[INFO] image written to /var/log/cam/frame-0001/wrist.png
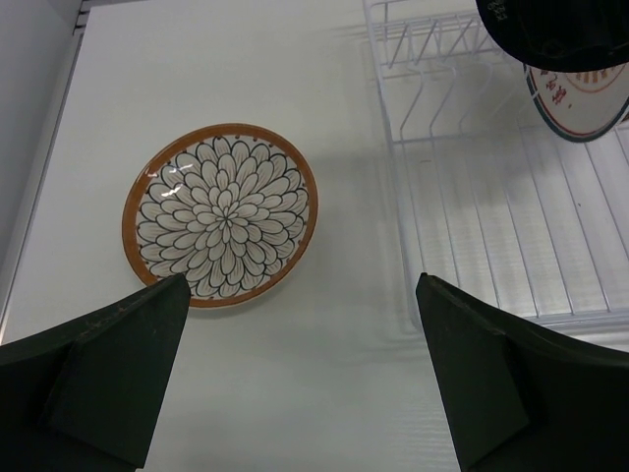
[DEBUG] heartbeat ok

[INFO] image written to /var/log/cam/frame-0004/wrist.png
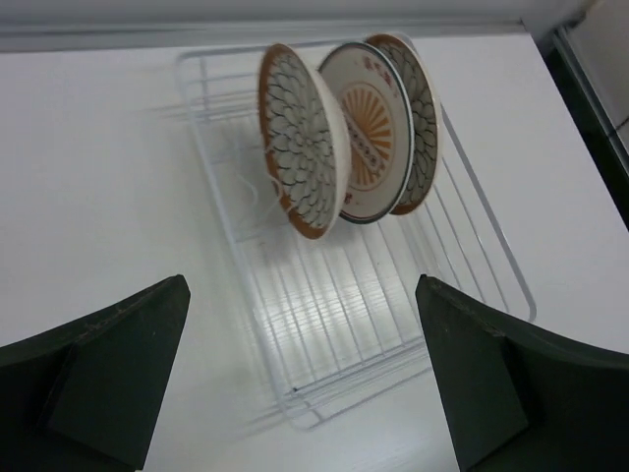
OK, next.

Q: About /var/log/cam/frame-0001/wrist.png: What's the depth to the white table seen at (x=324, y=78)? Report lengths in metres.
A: 0.476 m
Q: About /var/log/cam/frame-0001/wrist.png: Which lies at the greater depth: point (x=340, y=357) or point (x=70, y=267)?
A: Point (x=70, y=267)
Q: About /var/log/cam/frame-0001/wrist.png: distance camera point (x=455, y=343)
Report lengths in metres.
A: 0.111 m
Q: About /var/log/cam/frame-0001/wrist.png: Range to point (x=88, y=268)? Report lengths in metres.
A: 0.419 m
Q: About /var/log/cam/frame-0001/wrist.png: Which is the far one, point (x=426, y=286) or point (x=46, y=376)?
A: Point (x=426, y=286)
